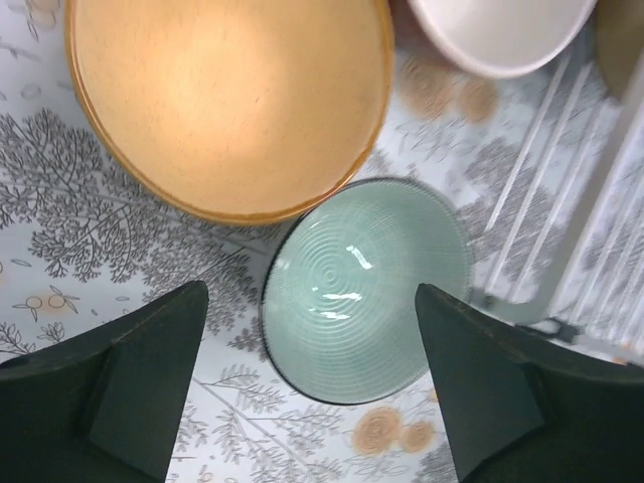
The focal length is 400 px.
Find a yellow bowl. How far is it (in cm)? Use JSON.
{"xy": [243, 108], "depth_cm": 18.7}
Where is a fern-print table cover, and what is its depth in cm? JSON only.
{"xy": [93, 247], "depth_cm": 18.5}
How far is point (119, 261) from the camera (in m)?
0.191
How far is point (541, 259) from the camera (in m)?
0.310
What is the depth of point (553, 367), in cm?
7.2
